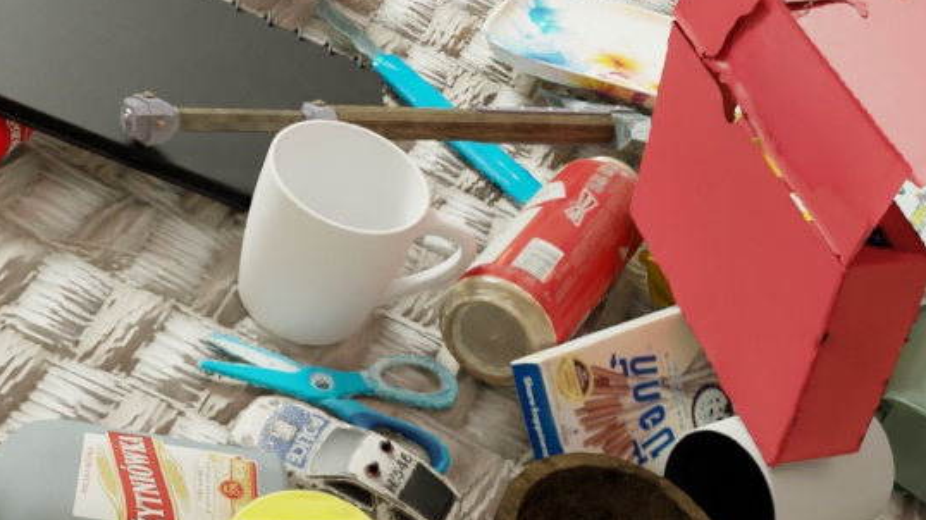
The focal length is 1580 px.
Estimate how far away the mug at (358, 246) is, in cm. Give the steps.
Edge pixels: (241, 241), (477, 241)
Real span: about 12.0 cm
Span in pixels = 477 - 241 = 236 px
Depth = focal length * real span / span in pixels = 1580 * 12.0 / 236 = 80.3 cm
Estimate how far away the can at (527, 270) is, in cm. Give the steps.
Edge pixels: (632, 167), (463, 371)
Real span: about 14.7 cm
Span in pixels = sqrt((632 - 463)^2 + (371 - 167)^2) = 265 px
Depth = focal length * real span / span in pixels = 1580 * 14.7 / 265 = 87.6 cm
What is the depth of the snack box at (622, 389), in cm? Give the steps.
Edge pixels: (529, 437), (716, 373)
Real span: about 10.5 cm
Span in pixels = sqrt((716 - 529)^2 + (437 - 373)^2) = 198 px
Depth = focal length * real span / span in pixels = 1580 * 10.5 / 198 = 83.8 cm
